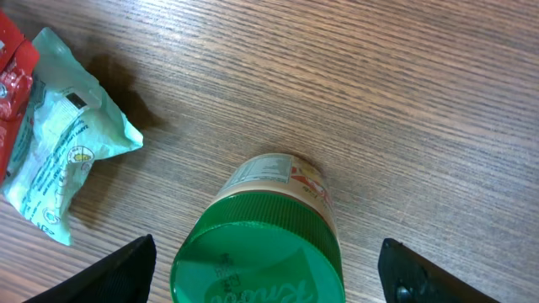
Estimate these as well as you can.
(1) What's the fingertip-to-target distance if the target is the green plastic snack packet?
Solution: approx 4.8 in
